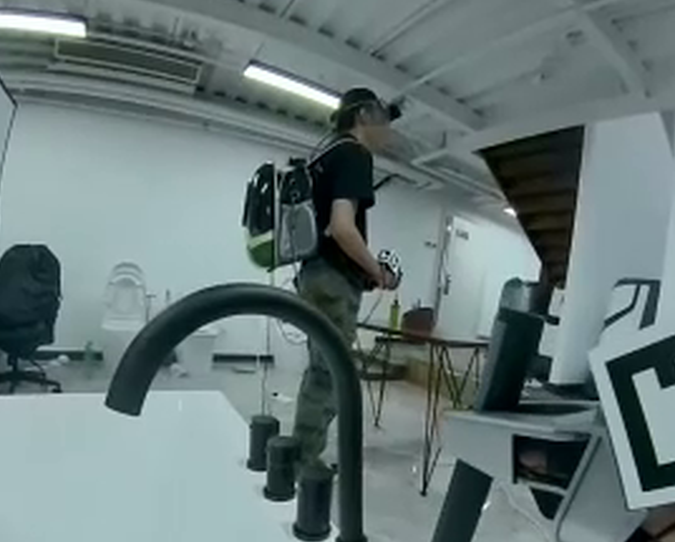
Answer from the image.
Query: From this vantage point, how far off is the spot at pixel (190,139)?
A. 7.26 m B. 4.30 m C. 12.28 m D. 2.54 m
Result: B.
Query: What is the depth value of the spot at pixel (510,422)?
A. 0.16 m B. 0.30 m
Result: A.
Query: How far is the spot at pixel (394,389) away from the spot at pixel (134,61)?
A. 3.93 m B. 1.84 m
Result: A.
Query: Tell me the distance from the camera to the spot at pixel (394,389).
A. 2.36 m B. 3.73 m
Result: B.
Query: Is the spot at pixel (134,61) or is the faucet at pixel (348,412) the farther one from the camera?
A. the faucet at pixel (348,412) B. the spot at pixel (134,61)
Result: B.
Query: So how far away from us is the spot at pixel (295,215) in this picture?
A. 3.57 m B. 1.48 m C. 2.30 m D. 5.53 m
Result: B.
